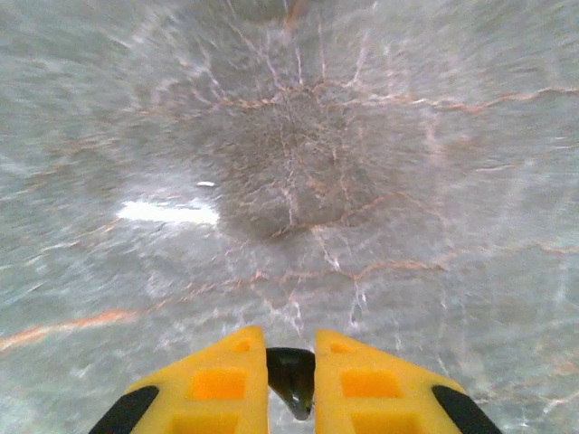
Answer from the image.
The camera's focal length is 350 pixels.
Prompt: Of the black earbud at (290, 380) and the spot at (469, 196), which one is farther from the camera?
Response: The spot at (469, 196)

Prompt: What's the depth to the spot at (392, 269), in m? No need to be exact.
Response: About 0.12 metres

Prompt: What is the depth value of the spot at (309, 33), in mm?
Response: About 83 millimetres

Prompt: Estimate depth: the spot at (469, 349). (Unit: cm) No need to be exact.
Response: About 15 centimetres

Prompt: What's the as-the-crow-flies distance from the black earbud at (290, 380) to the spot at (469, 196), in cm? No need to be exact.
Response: About 7 centimetres

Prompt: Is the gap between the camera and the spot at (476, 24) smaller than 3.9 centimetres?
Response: No

